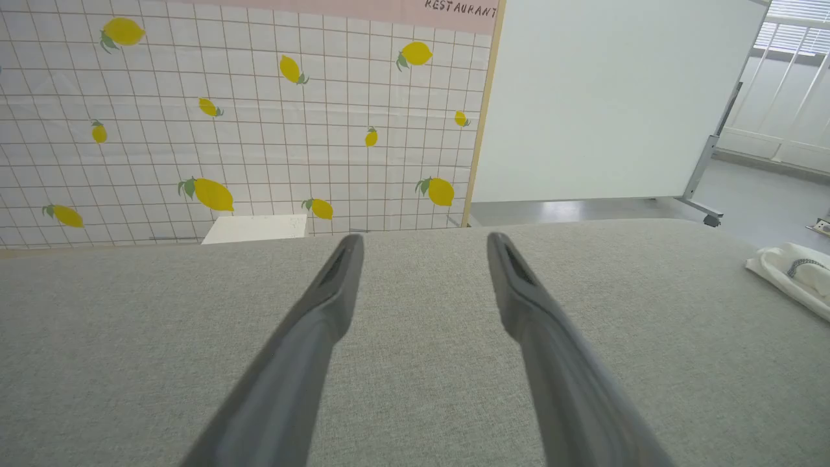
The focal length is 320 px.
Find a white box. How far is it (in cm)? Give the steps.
Position in the image: (253, 228)
Endpoints: (209, 230), (306, 223)
Size in pixels = √((306 - 209)² + (230 - 223)²) = 97 px
Actual size ≈ 23.3 cm
Distance from the camera = focal length × actual size / size in pixels = 320 × 23.3 / 97 = 76.9 cm
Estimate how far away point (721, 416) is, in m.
0.21
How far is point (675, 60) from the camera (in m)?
1.11
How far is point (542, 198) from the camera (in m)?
1.27
